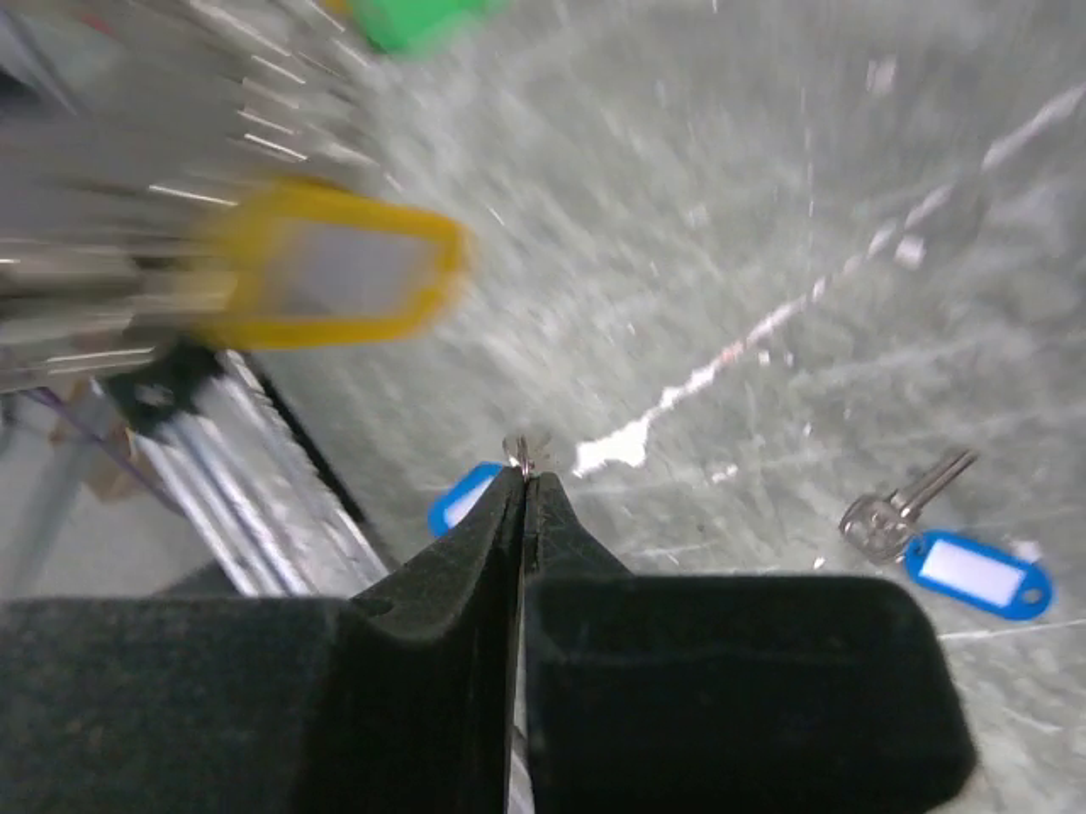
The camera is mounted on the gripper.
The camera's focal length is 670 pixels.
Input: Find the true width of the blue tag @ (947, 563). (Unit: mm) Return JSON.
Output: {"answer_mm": 21}
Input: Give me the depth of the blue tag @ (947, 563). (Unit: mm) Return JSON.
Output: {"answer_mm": 234}
